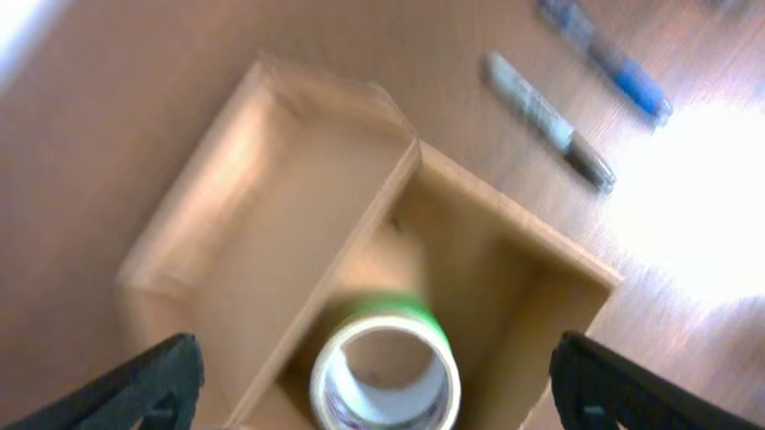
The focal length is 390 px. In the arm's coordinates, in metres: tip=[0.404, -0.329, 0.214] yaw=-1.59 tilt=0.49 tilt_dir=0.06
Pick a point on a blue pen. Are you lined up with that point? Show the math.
Blue pen: pixel (641, 83)
Where the gripper would land: (393, 265)
Gap right in the picture ~ 0.200 m
Gap up in the picture ~ 0.151 m
Picture right, in the arm's axes = (cos(yaw), sin(yaw)) = (cos(-1.59), sin(-1.59)) = (-0.019, -1.000)
Picture up, in the arm's axes = (-sin(yaw), cos(yaw)) = (1.000, -0.019)
Move = gap right * picture right + gap up * picture up = 0.200 * (-0.019, -1.000) + 0.151 * (1.000, -0.019) = (0.147, -0.203) m
Target = tip + move = (0.404, -0.329) + (0.147, -0.203) = (0.551, -0.532) m
Length of the move = sqrt(0.147**2 + (-0.203)**2) = 0.251 m
Lined up (within 0.02 m)? 0.251 >= 0.02, so no
